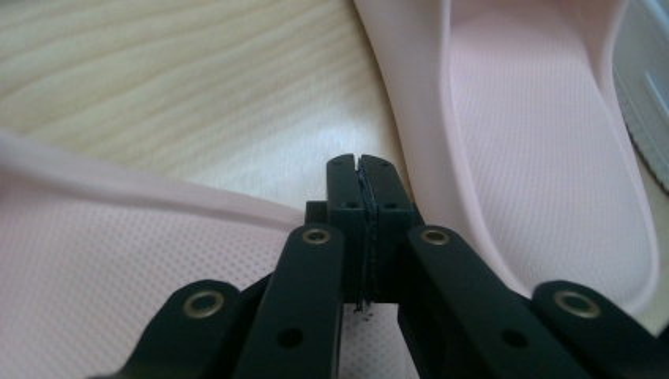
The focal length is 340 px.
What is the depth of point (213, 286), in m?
0.065
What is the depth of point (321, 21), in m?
0.163
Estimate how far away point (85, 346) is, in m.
0.091
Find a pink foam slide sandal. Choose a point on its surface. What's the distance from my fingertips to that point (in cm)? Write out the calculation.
Where the fingertips would meet: pixel (349, 174), depth ≈ 10.8 cm
Pink foam slide sandal: pixel (496, 65), depth ≈ 14.0 cm
Forward = object depth - fingertip depth = 14.0 - 10.8 = 3.2 cm
Right of the fingertips ≈ 6.2 cm
Down from the fingertips ≈ -4.6 cm
Straight-line distance = √(forward² + right² + down²) = √(3.2² + 6.2² + (-4.6)²) = 8.4 cm
